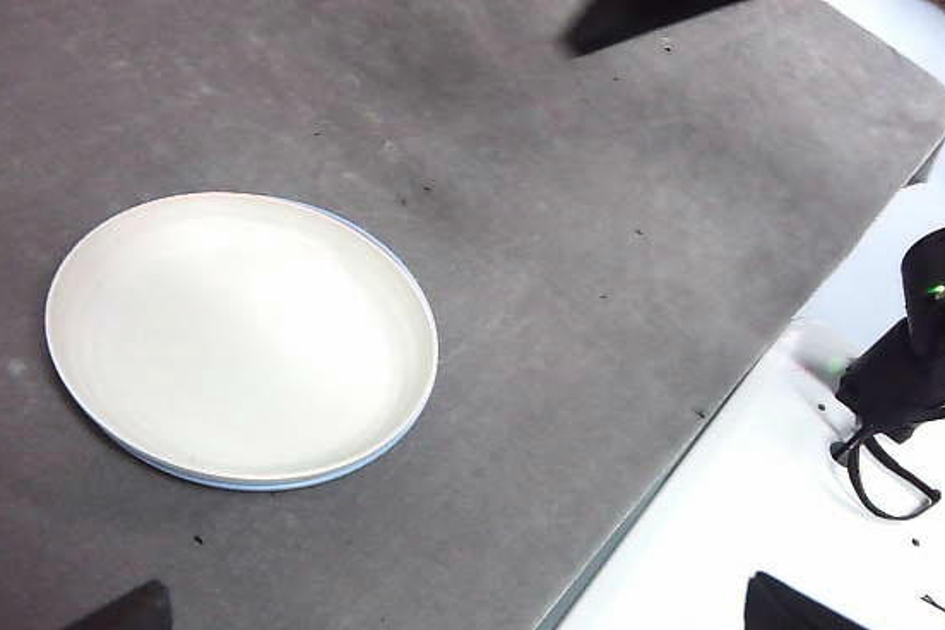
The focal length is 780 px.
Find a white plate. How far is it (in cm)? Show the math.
Position in the image: (237, 334)
Opposite edges: (48, 341), (435, 341)
Size in the image = 435 - 48 = 387 px
Real size ≈ 20.9 cm
Depth = focal length * real size / size in the image = 780 * 20.9 / 387 = 42.1 cm
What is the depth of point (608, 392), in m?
0.50
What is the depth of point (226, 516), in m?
0.39
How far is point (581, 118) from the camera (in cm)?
64.6
